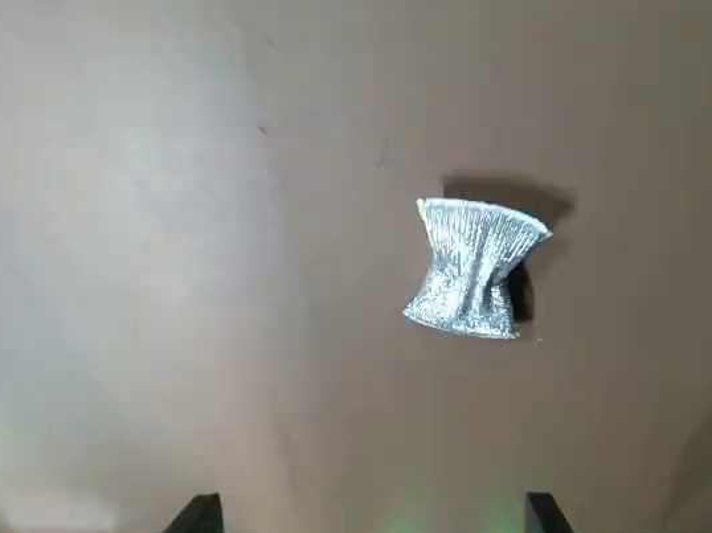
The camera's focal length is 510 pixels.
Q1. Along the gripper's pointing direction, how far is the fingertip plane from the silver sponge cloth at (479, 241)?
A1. 22 centimeters

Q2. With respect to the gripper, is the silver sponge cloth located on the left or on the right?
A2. right

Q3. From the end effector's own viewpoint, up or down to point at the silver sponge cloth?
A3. up

